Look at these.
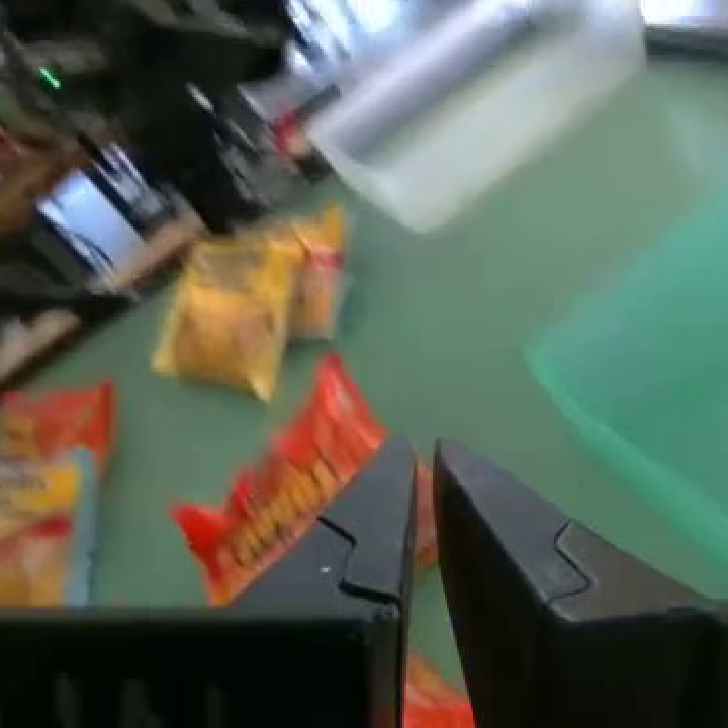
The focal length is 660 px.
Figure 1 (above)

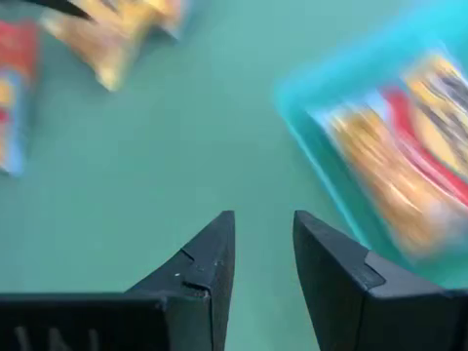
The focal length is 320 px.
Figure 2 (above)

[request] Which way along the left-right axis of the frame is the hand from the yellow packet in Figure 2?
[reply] left
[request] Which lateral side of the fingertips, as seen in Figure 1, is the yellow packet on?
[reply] left
